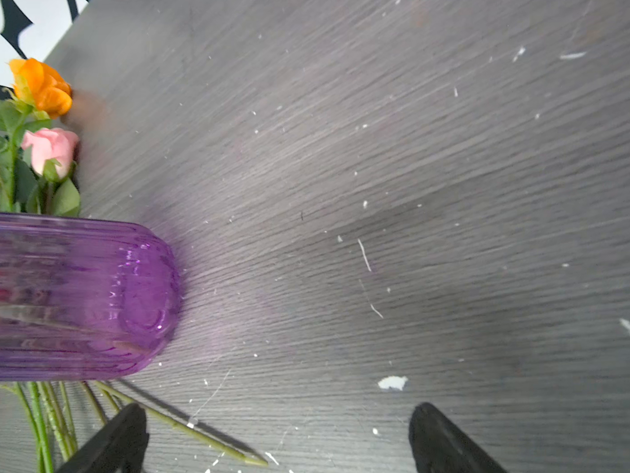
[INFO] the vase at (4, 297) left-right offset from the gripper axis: left 14.4 cm
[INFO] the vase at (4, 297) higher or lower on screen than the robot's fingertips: higher
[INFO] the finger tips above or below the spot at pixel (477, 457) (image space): above
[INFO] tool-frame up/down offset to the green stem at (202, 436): down 10.0 cm
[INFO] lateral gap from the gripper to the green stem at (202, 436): left 4.9 cm
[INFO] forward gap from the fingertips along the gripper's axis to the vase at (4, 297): 7.0 cm
